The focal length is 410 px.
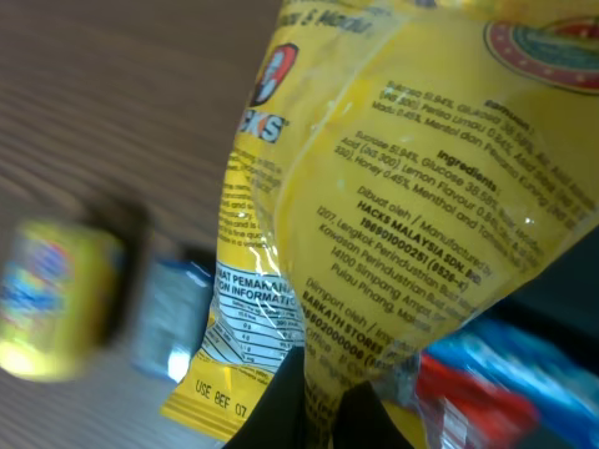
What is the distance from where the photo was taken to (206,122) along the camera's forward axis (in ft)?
0.970

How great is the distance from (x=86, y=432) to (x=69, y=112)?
237 millimetres

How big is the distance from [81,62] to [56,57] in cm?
2.3

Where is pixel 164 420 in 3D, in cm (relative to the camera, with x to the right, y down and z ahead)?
(-9.5, 13.8, 28.6)

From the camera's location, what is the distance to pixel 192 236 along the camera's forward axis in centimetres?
29.1

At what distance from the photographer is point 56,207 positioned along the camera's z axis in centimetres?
31.3

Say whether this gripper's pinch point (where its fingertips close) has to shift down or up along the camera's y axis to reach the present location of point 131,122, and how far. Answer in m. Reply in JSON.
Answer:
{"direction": "up", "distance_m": 0.110}

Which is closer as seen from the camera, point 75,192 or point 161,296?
point 161,296

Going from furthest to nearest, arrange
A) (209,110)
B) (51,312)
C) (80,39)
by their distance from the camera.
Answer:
(80,39) → (209,110) → (51,312)

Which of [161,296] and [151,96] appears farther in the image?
[151,96]

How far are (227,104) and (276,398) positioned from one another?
258mm

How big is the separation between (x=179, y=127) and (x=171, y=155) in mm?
21

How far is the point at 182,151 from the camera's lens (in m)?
0.297

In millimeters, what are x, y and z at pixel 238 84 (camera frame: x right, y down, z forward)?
(-43, -101, 293)

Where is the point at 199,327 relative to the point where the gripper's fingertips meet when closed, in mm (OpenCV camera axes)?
(-68, 32, 168)

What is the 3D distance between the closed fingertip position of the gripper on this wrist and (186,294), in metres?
0.186

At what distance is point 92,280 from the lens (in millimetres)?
258

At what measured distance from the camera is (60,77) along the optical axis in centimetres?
32.0

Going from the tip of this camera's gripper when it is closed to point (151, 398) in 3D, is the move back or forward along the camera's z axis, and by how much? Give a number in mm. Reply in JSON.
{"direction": "forward", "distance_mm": 193}

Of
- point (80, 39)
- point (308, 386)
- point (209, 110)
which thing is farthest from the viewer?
point (80, 39)

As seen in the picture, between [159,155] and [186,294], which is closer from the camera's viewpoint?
[186,294]

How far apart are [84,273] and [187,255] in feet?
0.215

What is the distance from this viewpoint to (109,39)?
1.033 feet

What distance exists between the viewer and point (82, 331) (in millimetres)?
260

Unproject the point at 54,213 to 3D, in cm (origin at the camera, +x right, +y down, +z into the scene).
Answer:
(-18.5, -0.8, 31.3)

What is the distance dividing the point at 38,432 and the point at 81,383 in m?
0.050

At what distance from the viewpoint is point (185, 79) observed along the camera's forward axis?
11.85 inches
